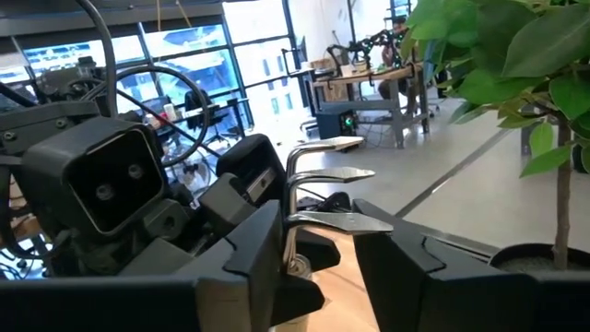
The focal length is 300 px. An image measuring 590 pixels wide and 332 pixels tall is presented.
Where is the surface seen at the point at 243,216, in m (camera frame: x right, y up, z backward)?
(-0.025, -0.027, -0.154)

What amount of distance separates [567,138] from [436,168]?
287.1cm

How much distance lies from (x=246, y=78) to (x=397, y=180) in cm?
324.3

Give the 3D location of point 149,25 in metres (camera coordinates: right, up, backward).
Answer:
(-2.102, 2.010, -4.348)

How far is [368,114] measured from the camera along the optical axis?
12.615 ft

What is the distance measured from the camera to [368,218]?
3.55 inches

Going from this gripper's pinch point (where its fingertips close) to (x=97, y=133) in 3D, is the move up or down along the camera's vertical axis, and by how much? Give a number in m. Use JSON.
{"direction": "up", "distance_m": 0.033}

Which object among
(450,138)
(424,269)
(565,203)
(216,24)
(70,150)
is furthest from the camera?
(216,24)

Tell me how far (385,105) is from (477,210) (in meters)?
1.745

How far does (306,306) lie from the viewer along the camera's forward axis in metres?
0.115

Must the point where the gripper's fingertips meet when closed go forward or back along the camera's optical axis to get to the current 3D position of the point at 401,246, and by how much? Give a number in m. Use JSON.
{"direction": "back", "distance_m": 0.038}

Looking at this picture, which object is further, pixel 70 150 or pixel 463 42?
pixel 463 42

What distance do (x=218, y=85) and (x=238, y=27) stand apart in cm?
98.8

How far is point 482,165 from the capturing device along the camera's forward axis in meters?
2.679

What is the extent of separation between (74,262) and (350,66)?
4110mm

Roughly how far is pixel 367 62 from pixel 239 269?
3962 millimetres

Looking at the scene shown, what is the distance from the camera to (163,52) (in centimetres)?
449.5

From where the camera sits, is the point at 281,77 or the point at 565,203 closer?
the point at 565,203

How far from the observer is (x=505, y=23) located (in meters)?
0.163

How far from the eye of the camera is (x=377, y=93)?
374.5 cm

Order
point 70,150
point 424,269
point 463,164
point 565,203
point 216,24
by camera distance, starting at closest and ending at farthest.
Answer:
point 424,269
point 70,150
point 565,203
point 463,164
point 216,24

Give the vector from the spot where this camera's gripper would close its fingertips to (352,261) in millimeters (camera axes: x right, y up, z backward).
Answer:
(96, -159, -430)

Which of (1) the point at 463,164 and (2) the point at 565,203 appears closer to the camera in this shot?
(2) the point at 565,203

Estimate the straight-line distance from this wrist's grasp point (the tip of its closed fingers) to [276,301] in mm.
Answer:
39

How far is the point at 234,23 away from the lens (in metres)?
4.811

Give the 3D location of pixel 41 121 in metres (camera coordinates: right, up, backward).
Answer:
(-0.153, 0.025, -0.179)

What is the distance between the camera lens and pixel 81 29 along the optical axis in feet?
13.362
